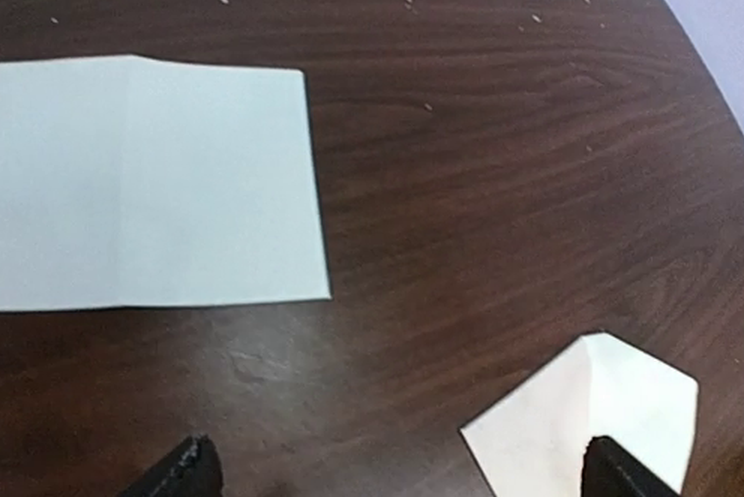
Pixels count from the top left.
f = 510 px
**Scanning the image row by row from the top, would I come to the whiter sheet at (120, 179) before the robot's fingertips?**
Yes.

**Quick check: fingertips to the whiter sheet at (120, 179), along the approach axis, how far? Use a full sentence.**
Counting only the direction the gripper points, the whiter sheet at (120, 179) is ahead of the jaw tips by 15.4 centimeters.

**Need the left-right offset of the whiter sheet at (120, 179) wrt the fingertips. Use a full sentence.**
The left-right offset of the whiter sheet at (120, 179) with respect to the end effector is 14.3 centimeters left.

